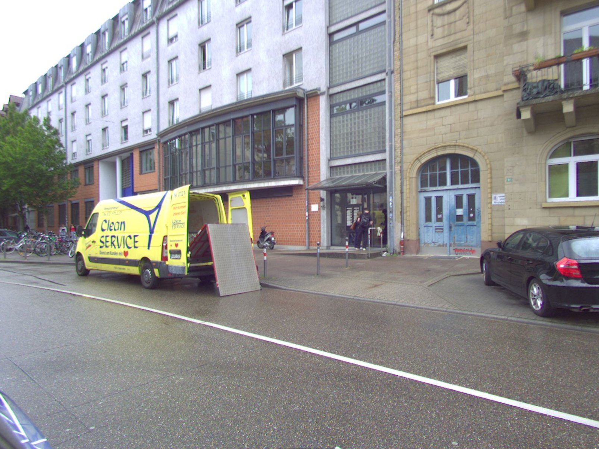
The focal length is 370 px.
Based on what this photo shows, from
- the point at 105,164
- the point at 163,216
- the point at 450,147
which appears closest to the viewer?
the point at 163,216

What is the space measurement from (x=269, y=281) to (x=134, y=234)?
12.3 ft

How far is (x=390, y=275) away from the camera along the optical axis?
33.5 feet

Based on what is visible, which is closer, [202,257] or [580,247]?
[580,247]

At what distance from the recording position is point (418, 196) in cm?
1433

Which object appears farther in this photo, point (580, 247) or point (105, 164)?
point (105, 164)

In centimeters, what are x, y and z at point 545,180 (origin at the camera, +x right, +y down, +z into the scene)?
(743, -129, 1117)

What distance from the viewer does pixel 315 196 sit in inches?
684

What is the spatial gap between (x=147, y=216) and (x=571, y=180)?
39.6 ft

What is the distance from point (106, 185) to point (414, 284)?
32.6m

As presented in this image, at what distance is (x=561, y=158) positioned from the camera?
436 inches

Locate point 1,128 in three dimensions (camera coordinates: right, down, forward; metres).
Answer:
(-27.78, -8.70, 35.21)

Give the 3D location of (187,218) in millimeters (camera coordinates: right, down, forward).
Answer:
(-2519, -128, 8455)

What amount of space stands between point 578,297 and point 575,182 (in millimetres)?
7112

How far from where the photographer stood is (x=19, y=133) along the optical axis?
1204 inches

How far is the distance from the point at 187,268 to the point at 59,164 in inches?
1152

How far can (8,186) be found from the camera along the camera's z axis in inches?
1161

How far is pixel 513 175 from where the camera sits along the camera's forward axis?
11.6 m

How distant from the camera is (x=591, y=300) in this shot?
17.9 feet

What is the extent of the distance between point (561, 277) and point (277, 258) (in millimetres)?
10712

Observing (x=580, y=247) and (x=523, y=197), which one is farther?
(x=523, y=197)

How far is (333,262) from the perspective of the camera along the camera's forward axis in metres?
13.3

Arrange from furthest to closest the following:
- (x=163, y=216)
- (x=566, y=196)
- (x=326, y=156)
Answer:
(x=326, y=156) → (x=566, y=196) → (x=163, y=216)
